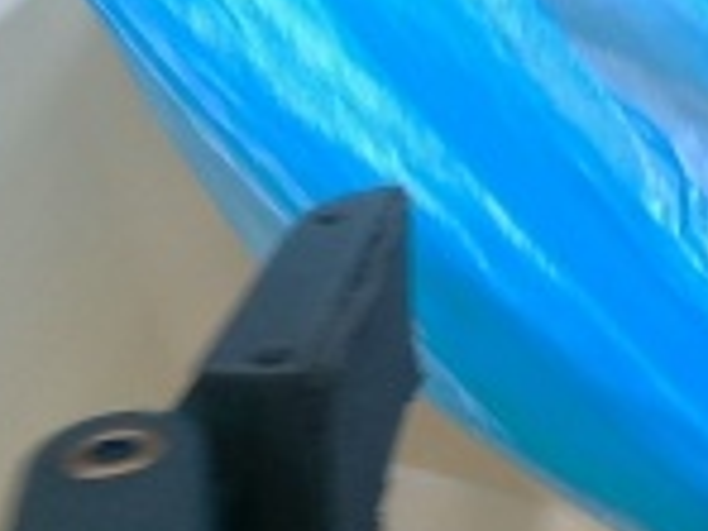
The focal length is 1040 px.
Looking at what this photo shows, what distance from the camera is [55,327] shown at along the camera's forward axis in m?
0.26

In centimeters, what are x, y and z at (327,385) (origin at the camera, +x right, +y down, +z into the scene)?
(-0.1, 0.8, 7.3)

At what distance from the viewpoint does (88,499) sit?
0.07 meters

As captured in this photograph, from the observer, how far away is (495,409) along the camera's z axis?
123mm

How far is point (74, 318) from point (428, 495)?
0.727ft

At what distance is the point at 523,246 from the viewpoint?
12.5 centimetres

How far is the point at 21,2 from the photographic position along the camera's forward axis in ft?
0.77

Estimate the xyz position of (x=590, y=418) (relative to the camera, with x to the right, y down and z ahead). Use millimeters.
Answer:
(29, 19, 125)

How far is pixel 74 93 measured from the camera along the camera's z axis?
25.1cm

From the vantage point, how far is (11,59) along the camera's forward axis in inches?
9.15

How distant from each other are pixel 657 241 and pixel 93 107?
0.572ft

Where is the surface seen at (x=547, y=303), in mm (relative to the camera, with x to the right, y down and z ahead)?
(24, 5, 124)

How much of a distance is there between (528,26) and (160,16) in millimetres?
47

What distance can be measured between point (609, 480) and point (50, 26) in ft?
0.55

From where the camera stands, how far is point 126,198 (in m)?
0.28

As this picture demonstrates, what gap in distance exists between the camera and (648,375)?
4.61 inches
